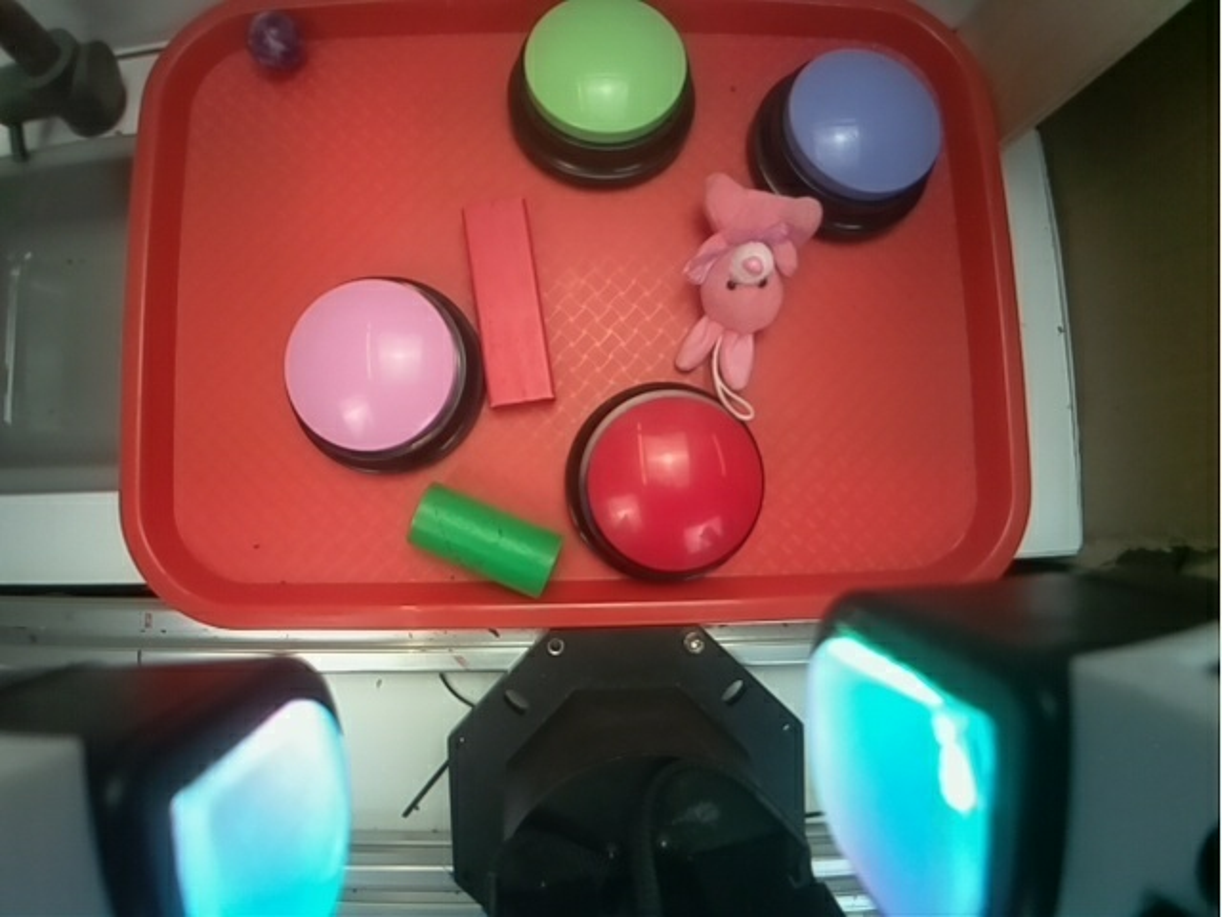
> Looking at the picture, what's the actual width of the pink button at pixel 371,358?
2.9 inches.
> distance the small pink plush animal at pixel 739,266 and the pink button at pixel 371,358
6.2 inches.
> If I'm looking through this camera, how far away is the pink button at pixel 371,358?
10.3 inches.
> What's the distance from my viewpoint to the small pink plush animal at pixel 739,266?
10.2 inches.
